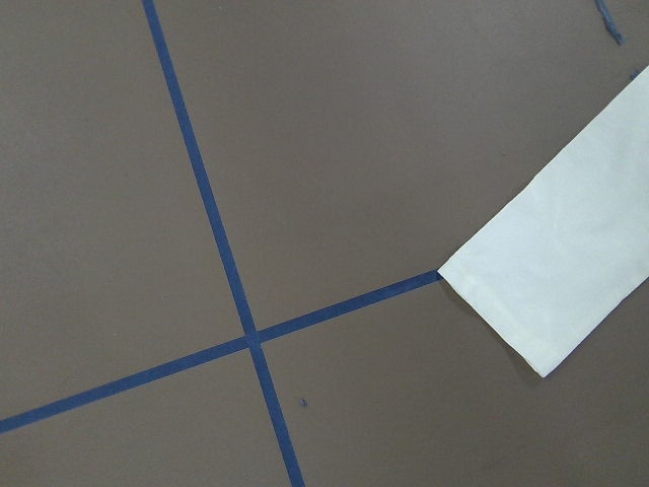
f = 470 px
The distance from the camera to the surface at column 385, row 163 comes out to 41.3 cm.
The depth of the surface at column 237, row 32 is 43.3 cm.
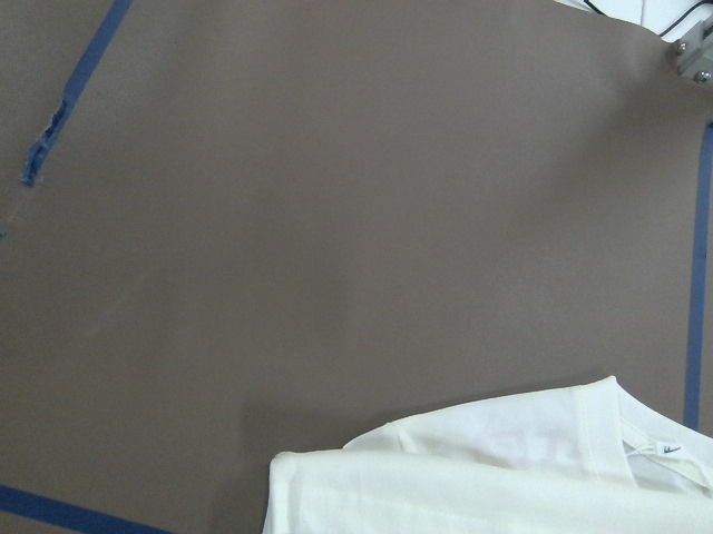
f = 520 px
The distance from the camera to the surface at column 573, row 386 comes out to 29.1 cm.
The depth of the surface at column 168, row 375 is 25.9 cm.
